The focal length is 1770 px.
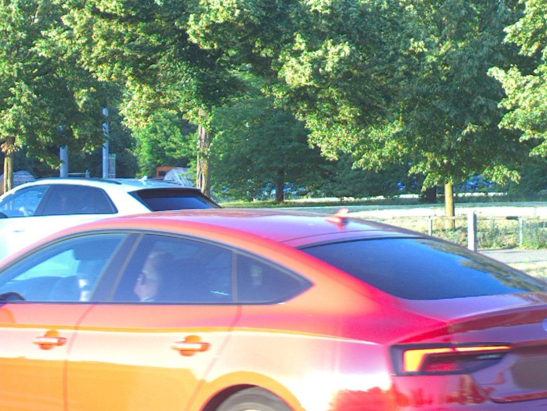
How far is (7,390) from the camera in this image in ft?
28.1

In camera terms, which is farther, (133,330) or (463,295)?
(133,330)

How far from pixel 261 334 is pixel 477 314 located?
3.30ft

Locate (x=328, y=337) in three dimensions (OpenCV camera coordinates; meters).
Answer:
(0.23, 0.54, 7.26)

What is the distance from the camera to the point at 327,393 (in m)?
7.15

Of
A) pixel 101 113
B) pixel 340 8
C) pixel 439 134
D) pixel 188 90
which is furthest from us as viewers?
pixel 101 113

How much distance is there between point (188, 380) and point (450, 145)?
3122 centimetres

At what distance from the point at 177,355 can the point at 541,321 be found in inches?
66.4

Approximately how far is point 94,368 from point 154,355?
381mm

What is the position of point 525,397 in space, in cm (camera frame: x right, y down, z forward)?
(96, 72, 672)

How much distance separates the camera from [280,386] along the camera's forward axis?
24.1 ft

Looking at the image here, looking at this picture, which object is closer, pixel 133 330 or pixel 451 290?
pixel 451 290

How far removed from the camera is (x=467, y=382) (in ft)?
22.2

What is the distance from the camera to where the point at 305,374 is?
723 cm

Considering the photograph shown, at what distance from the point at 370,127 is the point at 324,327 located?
33034 millimetres

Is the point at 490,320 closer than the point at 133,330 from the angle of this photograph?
Yes

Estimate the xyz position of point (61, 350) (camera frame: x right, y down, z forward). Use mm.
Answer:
(-985, 666, 8285)

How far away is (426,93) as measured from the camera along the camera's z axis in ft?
125

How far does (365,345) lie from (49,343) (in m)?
1.90

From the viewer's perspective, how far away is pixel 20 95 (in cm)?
4477

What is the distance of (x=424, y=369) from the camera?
6.88m

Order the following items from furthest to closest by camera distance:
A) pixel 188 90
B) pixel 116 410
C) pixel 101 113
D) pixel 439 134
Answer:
pixel 101 113 → pixel 439 134 → pixel 188 90 → pixel 116 410

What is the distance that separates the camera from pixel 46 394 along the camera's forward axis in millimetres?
8353
